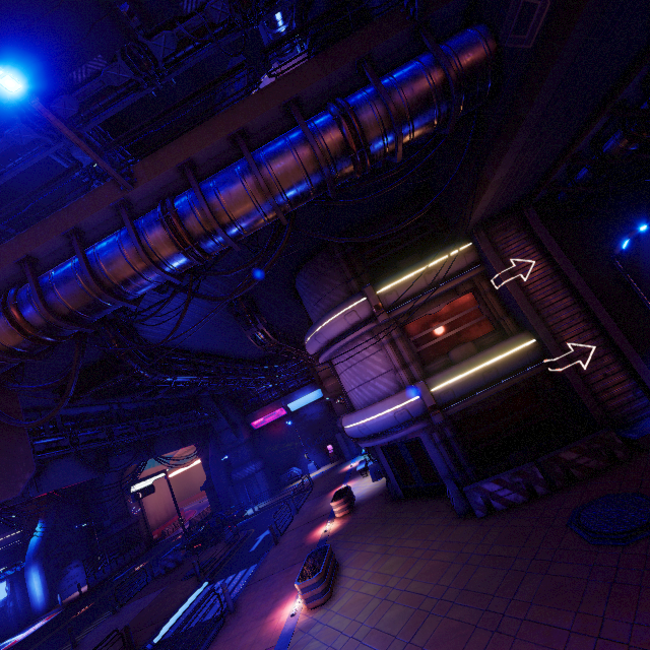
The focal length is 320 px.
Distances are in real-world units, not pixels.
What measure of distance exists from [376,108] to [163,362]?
45.8 feet

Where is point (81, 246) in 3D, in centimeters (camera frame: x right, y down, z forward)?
(-632, -205, 845)

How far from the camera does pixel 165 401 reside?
1184 inches

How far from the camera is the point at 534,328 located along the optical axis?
12.5m

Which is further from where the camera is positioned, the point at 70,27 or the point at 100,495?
the point at 100,495

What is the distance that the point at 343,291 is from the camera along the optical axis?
1566cm

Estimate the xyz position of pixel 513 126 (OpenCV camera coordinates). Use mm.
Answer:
(4604, -4852, 7941)

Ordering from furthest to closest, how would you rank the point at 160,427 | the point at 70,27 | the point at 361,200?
the point at 160,427, the point at 70,27, the point at 361,200

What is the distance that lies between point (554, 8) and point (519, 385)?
1195 cm

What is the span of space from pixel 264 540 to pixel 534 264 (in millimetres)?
21767

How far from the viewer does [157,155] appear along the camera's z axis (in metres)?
8.20

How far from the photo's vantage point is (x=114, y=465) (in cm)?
2477

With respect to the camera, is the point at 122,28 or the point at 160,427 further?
the point at 160,427

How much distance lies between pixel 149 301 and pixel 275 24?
37.5 metres

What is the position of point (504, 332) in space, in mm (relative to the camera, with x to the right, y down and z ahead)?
(7709, 328, 13977)

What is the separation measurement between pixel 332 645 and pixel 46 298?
38.5 ft

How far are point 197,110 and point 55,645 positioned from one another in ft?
251

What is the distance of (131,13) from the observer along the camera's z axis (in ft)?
41.7

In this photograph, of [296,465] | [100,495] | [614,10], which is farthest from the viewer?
[100,495]

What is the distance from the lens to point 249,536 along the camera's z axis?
23.5 m

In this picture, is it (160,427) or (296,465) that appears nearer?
(160,427)

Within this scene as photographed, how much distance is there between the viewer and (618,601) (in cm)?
597

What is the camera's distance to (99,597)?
27.8 metres
